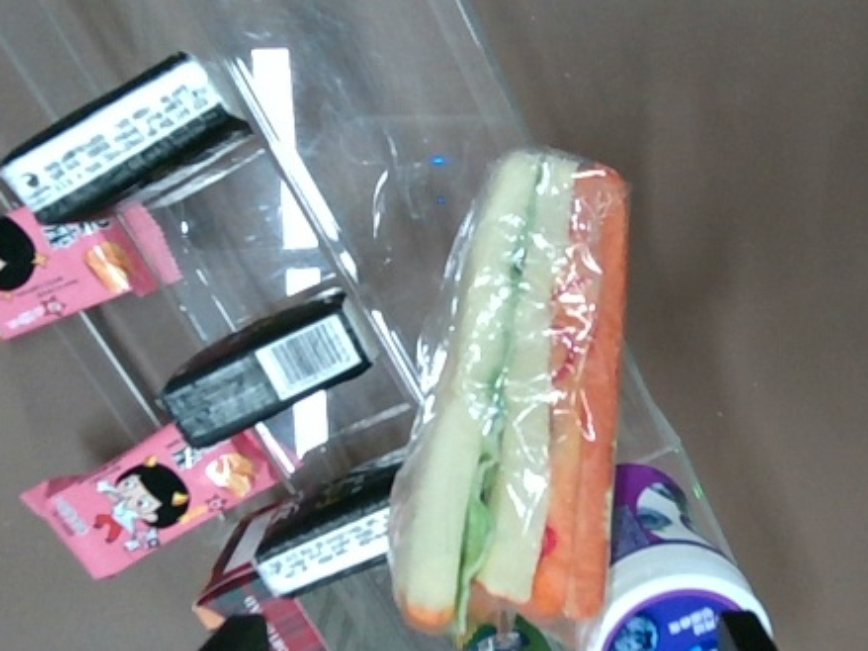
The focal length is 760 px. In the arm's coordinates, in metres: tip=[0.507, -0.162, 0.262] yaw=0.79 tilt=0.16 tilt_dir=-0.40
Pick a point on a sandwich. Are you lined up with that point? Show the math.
Sandwich: pixel (511, 396)
Spot straight below the gripper: (501, 571)
Offset right in the picture: about 0.004 m
Offset up in the picture: about 0.030 m
Picture right, in the arm's axes = (cos(yaw), sin(yaw)) = (cos(0.79), sin(0.79)) = (0.704, 0.710)
Picture up, in the arm's axes = (-sin(yaw), cos(yaw)) = (-0.710, 0.704)
Move = offset right * picture right + offset up * picture up = 0.004 * (0.704, 0.710) + 0.030 * (-0.710, 0.704) = (-0.018, 0.024) m
Target = tip + move = (0.507, -0.162) + (-0.018, 0.024) = (0.489, -0.138) m
Length of the move = sqrt((-0.018)^2 + 0.024^2) = 0.030 m
Lined up (within 0.02 m)? 0.030 >= 0.02, so no
